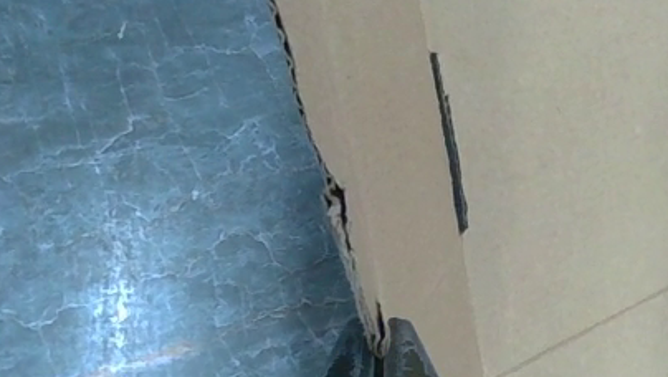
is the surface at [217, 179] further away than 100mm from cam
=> Yes
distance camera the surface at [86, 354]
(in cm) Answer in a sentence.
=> Relative to the camera, the surface at [86, 354] sits at a depth of 29.5cm.
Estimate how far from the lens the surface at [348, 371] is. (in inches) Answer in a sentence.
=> Seen from the camera, the surface at [348, 371] lies at a depth of 4.3in.
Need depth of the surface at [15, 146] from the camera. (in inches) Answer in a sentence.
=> In this image, the depth of the surface at [15, 146] is roughly 11.6in.
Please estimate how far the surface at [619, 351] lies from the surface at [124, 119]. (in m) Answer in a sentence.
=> A straight line from the surface at [619, 351] to the surface at [124, 119] would be 0.220m long.
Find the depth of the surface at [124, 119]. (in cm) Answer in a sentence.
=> Measured from the camera, the surface at [124, 119] is 30.1cm away.
